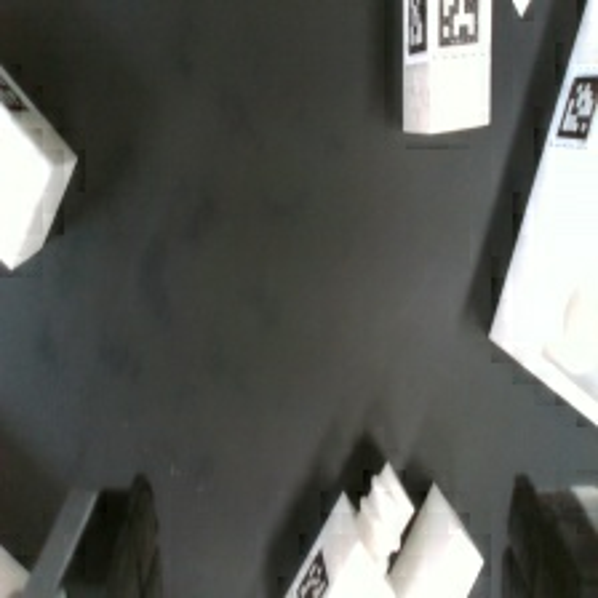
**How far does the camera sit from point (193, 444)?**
8.8 inches

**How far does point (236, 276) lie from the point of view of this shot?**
8.5 inches

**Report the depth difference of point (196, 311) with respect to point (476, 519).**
-1.8 inches

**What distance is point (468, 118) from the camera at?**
7.7 inches

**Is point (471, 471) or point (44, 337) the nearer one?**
point (44, 337)

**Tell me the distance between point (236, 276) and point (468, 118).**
4.7 inches

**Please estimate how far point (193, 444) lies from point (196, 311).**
1.6 inches

